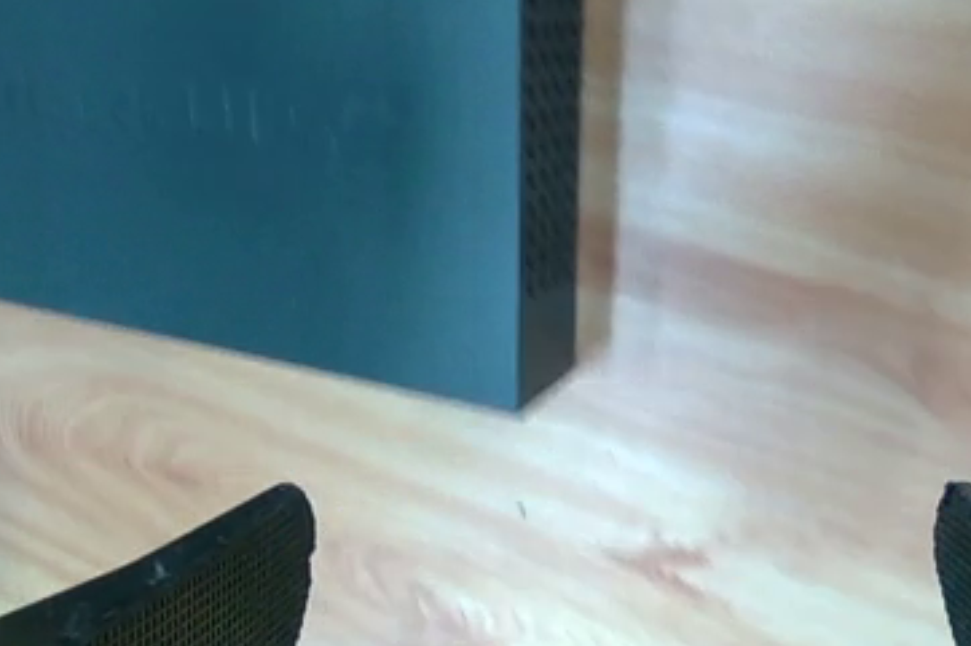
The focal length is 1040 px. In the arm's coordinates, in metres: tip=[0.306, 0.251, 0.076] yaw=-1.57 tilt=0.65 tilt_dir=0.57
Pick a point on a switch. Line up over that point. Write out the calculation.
Switch: at (229, 103)
Where the gripper would land: (744, 390)
Gap right in the image ≈ -0.093 m
Gap up in the image ≈ 0.054 m
Image right, in the arm's axes = (cos(yaw), sin(yaw)) = (cos(-1.57), sin(-1.57)) = (0.001, -1.000)
Image up, in the arm's axes = (-sin(yaw), cos(yaw)) = (1.000, 0.001)
Move = gap right × image right + gap up × image up = -0.093 × (0.001, -1.000) + 0.054 × (1.000, 0.001) = (0.054, 0.093) m
New position = tip + move = (0.306, 0.251) + (0.054, 0.093) = (0.360, 0.344) m
Length of the move = √(0.054² + 0.093²) = 0.108 m
Lined up already (within 0.02 m)? 0.108 ≥ 0.02, so no
